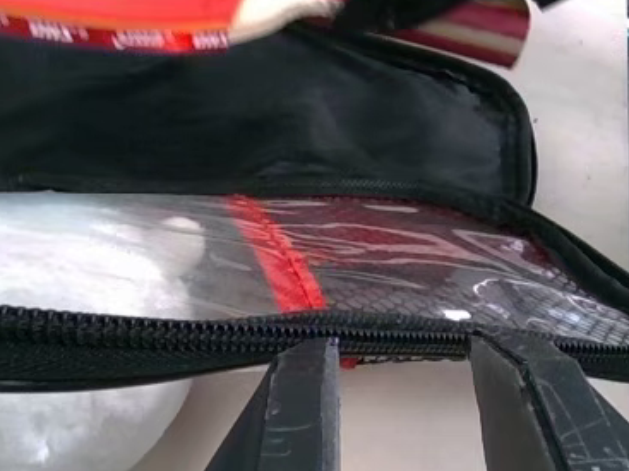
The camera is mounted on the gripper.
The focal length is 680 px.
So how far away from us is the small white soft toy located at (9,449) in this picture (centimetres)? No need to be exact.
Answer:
Looking through the camera, the small white soft toy located at (9,449) is about 14 centimetres away.
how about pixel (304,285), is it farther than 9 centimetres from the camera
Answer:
Yes
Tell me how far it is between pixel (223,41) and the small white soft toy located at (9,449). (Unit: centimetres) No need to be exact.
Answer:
In the real scene, pixel (223,41) and the small white soft toy located at (9,449) are separated by 13 centimetres, point to point.
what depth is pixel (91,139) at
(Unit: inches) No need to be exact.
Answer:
The estimated depth of pixel (91,139) from the camera is 10 inches.
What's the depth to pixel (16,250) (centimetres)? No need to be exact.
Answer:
The camera is separated from pixel (16,250) by 14 centimetres.
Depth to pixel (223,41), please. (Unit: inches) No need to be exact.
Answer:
Pixel (223,41) appears at a camera distance of 8 inches.
